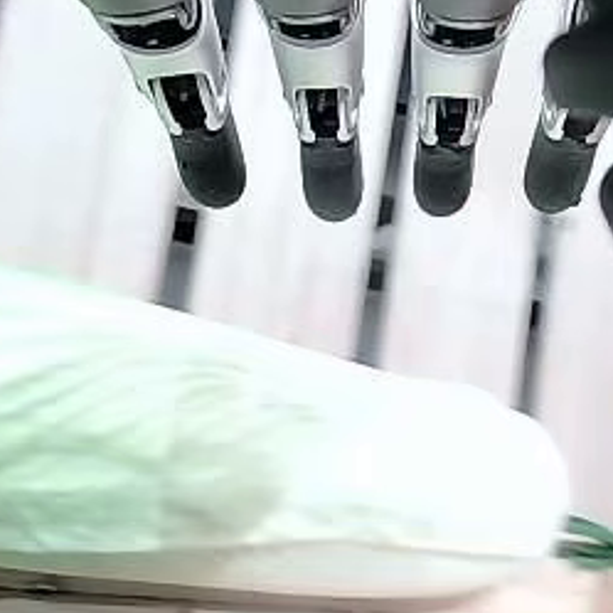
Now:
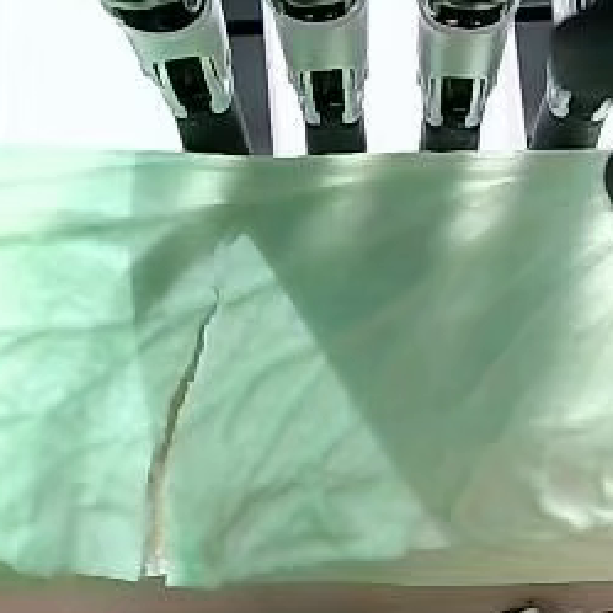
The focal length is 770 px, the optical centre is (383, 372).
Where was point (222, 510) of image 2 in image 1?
out of view
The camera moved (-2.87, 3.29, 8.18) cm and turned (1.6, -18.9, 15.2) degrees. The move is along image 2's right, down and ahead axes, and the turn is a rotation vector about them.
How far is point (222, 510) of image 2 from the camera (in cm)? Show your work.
Same point in image 1: out of view, so can't triangulate
Depth by eye: about 10.8 cm
